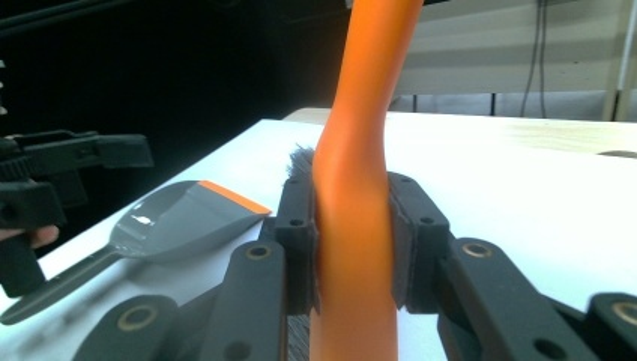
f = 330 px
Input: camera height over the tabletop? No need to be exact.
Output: about 21 cm
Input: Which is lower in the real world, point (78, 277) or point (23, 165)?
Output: point (78, 277)
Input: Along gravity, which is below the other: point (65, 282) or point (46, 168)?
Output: point (65, 282)
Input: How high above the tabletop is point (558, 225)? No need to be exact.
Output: about 0 cm
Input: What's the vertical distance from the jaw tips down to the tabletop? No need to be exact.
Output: about 14 cm
